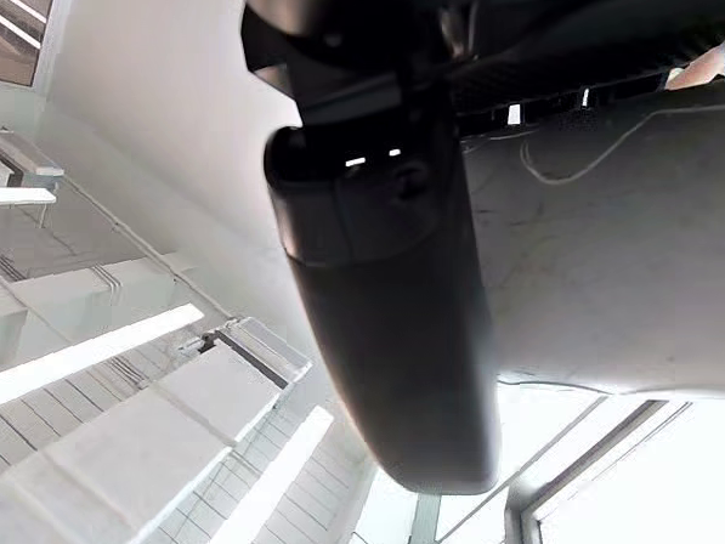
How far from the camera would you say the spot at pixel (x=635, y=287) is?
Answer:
roughly 65 mm
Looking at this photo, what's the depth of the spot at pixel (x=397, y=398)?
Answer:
roughly 63 mm
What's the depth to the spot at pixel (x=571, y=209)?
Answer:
roughly 66 mm
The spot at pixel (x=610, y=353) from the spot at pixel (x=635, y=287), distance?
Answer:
roughly 18 mm
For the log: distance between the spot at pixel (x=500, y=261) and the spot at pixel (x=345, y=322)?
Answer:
roughly 38 mm
